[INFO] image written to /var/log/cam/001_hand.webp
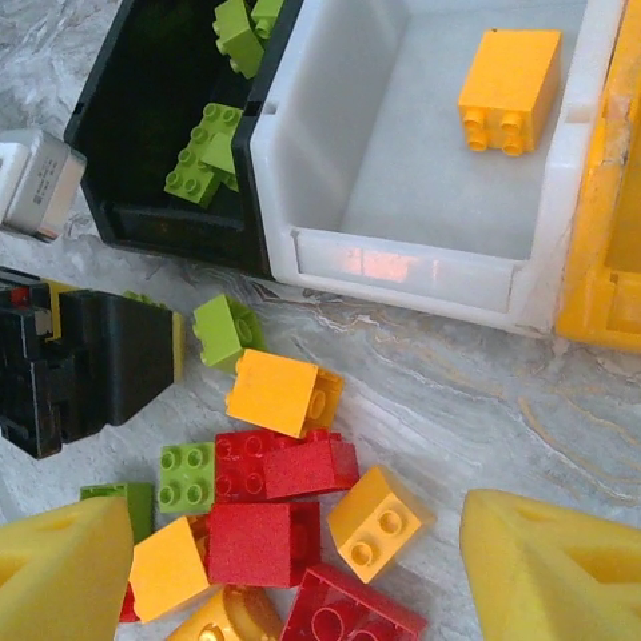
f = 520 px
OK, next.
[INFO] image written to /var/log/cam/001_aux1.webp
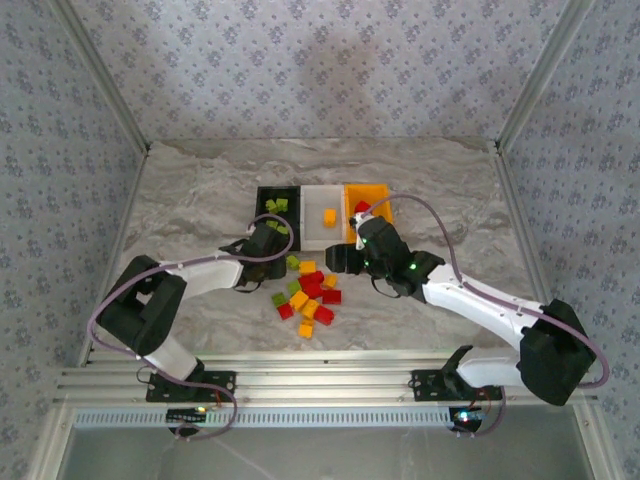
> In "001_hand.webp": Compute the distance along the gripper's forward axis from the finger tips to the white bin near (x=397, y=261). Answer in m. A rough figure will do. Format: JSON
{"value_m": 0.13}
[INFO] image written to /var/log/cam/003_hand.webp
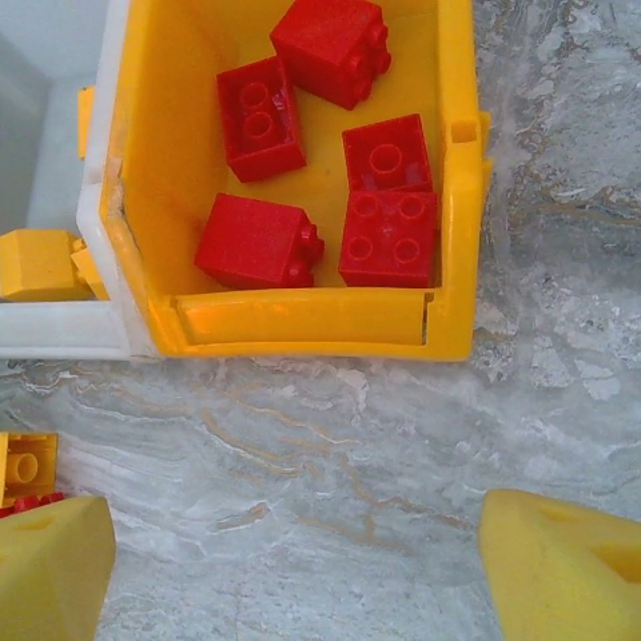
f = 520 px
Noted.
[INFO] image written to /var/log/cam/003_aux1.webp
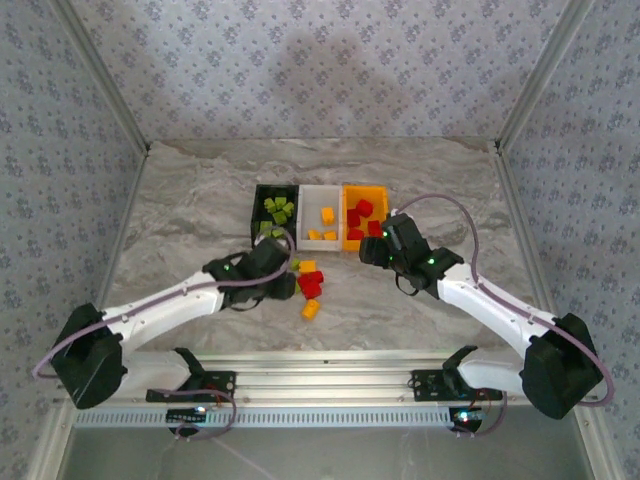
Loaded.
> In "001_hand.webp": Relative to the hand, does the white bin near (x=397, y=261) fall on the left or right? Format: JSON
{"value": "right"}
